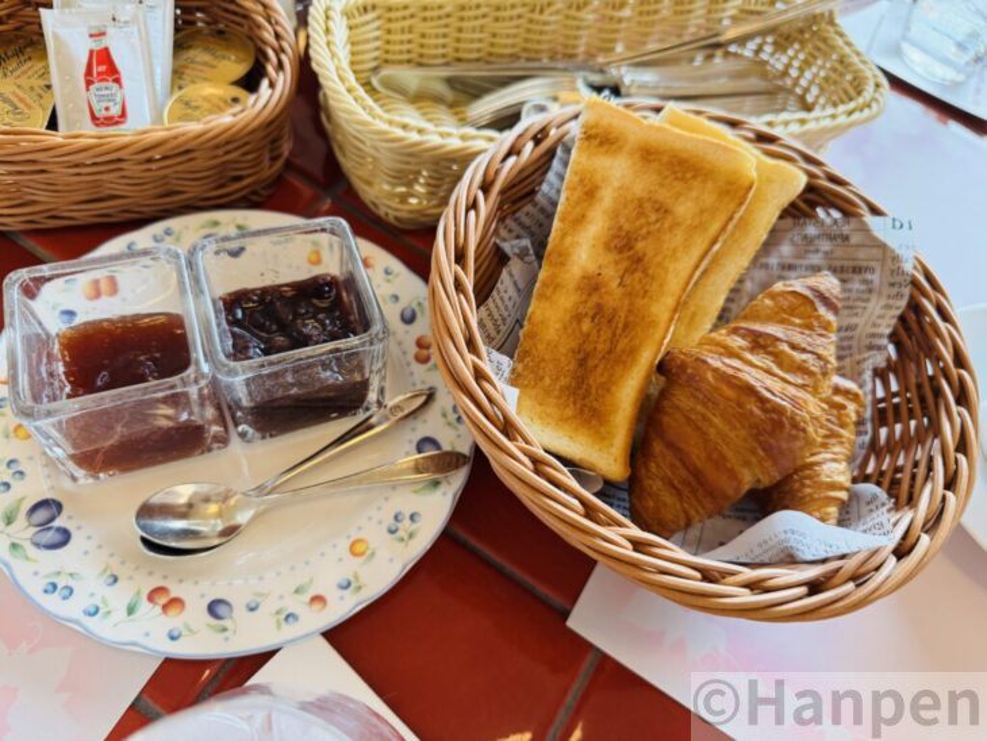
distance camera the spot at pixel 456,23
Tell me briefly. It's about 576 mm away.
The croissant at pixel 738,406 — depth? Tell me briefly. That's 418 mm.
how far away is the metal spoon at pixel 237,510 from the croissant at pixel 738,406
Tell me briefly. 205 mm or so.
